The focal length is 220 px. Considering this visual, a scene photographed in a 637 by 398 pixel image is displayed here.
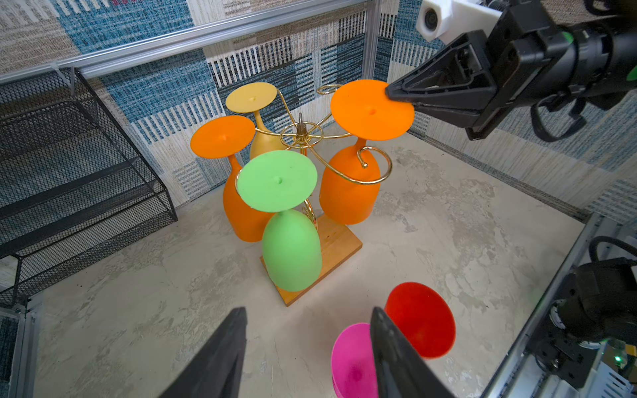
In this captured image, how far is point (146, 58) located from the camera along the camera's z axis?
42.5 centimetres

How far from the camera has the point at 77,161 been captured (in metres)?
0.496

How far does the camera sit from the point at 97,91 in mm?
455

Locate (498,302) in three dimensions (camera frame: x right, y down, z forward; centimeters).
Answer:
(37.7, 20.1, 43.5)

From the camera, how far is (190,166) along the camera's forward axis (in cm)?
65.7

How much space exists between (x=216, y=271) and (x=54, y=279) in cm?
40.3

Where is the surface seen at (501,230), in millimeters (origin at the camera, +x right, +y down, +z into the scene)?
(468, 84, 533)

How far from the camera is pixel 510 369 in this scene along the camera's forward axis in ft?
1.223

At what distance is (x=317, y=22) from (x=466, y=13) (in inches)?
21.89

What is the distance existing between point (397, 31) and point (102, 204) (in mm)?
943

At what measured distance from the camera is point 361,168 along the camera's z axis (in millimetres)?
269

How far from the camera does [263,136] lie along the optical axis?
1.207 ft

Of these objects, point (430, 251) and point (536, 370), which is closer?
point (536, 370)

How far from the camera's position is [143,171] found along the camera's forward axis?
55.2cm

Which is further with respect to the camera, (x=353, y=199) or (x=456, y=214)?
(x=456, y=214)

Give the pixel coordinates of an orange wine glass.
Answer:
[348,185]

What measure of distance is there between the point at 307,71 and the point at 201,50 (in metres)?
0.325

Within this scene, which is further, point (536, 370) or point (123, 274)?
point (123, 274)
